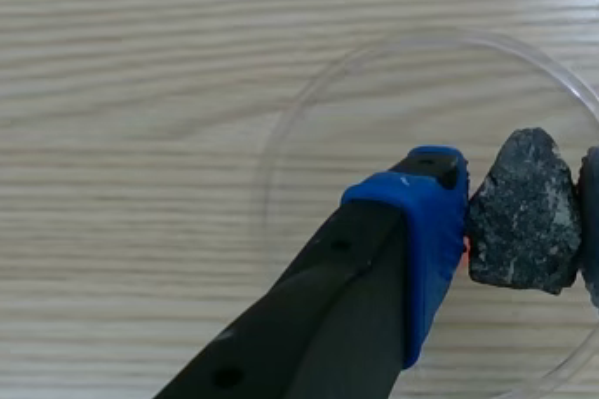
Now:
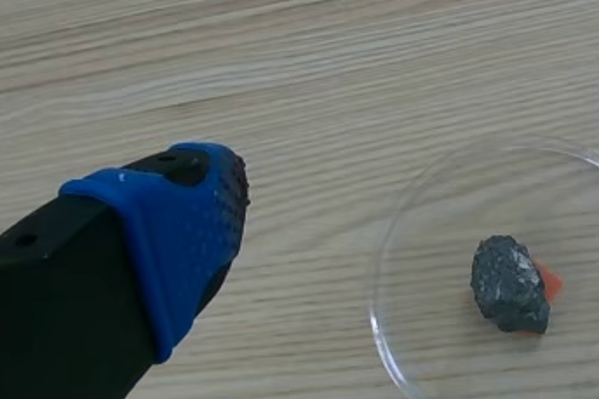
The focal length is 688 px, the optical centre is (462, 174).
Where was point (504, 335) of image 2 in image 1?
hidden
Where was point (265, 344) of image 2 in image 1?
[112, 254]
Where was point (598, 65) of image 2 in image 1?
out of view
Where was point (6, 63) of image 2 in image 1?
out of view
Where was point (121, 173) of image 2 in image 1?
on the gripper
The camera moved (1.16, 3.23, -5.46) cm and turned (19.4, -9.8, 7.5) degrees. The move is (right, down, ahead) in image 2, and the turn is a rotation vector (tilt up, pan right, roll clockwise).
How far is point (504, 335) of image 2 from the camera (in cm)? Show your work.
Same point in image 1: hidden, so can't triangulate
Estimated depth: about 20.4 cm
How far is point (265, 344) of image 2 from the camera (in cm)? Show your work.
Same point in image 1: (112, 254)
Lens distortion: small
Without the rotation = (112, 254) rotated by (-19.4, 9.8, -7.5) degrees = (250, 536)
Parallax in y = 536 - 344 = 192 px
Pixels from centre = 536 - 174 = 362 px
Depth = (focal length * move down - pixels from centre * move ahead) / parallax = (688 * 3.23 - 362 * (-5.46)) / 192 = (2222.24 - (-1976.52)) / 192 = 4198.76 / 192 = 21.9 cm
